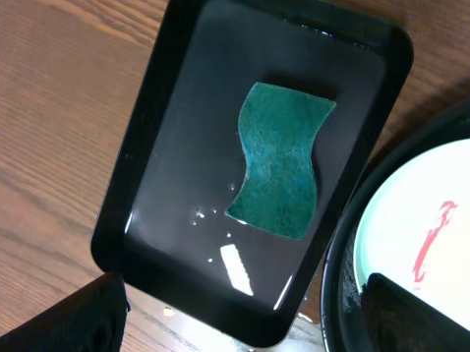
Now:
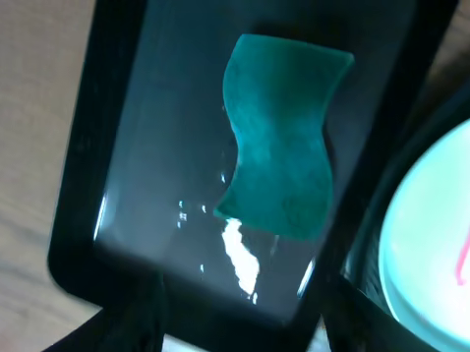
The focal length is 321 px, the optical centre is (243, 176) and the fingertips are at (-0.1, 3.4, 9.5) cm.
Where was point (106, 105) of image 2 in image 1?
[147, 128]
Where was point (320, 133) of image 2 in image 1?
[309, 158]
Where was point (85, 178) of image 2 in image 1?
[125, 183]
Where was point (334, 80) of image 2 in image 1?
[321, 120]
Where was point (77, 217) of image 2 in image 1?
[115, 213]
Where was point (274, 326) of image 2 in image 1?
[266, 311]
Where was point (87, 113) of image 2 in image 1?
[134, 133]
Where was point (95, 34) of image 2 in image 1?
[147, 79]
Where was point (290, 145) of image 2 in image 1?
[286, 166]
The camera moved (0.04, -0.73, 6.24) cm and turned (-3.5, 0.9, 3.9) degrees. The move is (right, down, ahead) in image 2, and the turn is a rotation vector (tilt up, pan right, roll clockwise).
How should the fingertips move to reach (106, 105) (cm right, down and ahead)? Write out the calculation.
In image 1: (147, 128)
Lens distortion: small
With the camera's turn undone = (147, 128) rotated by (3.5, -0.9, -3.9) degrees = (137, 114)
Shift in x = 137 - 106 = 31 px
Pixels from centre = 137 - 243 = -106 px
Depth = (focal length × move right - pixels from centre × move ahead) / shift = (321 × 0.04 - (-106) × 6.24) / 31 = (12.84 - (-661.44)) / 31 = 674.28 / 31 = 21.8 cm
Right of the camera = (x - centre x) × depth / focal length = (106 - 243) × 21.8 / 321 = -9.3 cm
Down from the camera = (y - centre y) × depth / focal length = (105 - 176) × 21.8 / 321 = -4.8 cm
Offset = (right, down, depth) - fingertips = (-9.3, -4.8, 21.8) - (-0.1, 3.4, 9.5) = (-9.2, -8.2, 12.3) cm
Would closing now pinch that exact spot? no
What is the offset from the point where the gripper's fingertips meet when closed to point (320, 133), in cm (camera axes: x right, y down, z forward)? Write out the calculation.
In image 1: (309, 158)
Lens distortion: small
With the camera's turn undone = (309, 158) rotated by (3.5, -0.9, -3.9) degrees = (302, 134)
Shift in x = 302 - 320 = -18 px
Pixels from centre = 302 - 243 = 59 px
Depth = (focal length × move right - pixels from centre × move ahead) / shift = (321 × 0.04 - 59 × 6.24) / (-18) = (12.84 - 368.16) / (-18) = -355.32 / (-18) = 19.7 cm
Right of the camera = (x - centre x) × depth / focal length = (320 - 243) × 19.7 / 321 = 4.7 cm
Down from the camera = (y - centre y) × depth / focal length = (133 - 176) × 19.7 / 321 = -2.6 cm
Offset = (right, down, depth) - fingertips = (4.7, -2.6, 19.7) - (-0.1, 3.4, 9.5) = (4.8, -6.0, 10.2) cm
Would closing now pinch that exact spot? no
